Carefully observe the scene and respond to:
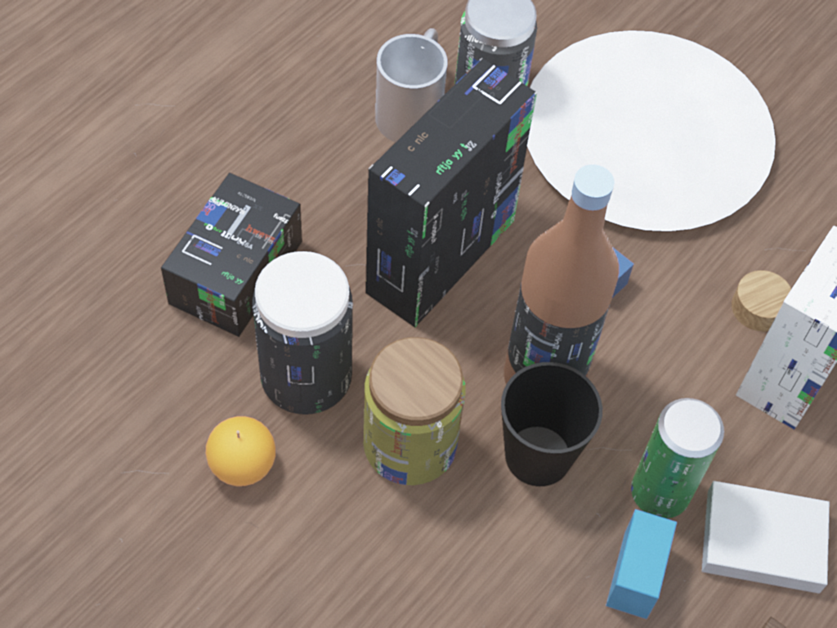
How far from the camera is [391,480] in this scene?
1.221 m

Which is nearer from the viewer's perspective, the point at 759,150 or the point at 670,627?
the point at 670,627

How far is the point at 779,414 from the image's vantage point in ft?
4.160

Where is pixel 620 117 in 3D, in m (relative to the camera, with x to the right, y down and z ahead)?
(0.210, -0.204, 1.448)

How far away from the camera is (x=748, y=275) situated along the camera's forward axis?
1.328 meters

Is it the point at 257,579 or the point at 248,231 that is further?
the point at 248,231

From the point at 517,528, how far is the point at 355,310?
26.2cm

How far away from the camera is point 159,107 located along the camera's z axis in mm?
1432

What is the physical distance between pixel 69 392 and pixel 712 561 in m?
0.585

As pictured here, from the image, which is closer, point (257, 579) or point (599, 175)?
point (599, 175)

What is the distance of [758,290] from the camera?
4.327 feet

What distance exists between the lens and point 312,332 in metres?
1.136

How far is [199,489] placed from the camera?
3.992 ft

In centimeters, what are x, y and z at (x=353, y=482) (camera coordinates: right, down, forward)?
(-5.7, 14.8, 122.7)

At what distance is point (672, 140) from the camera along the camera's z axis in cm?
143.5

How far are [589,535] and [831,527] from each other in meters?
0.215

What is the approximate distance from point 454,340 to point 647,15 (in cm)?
46.9
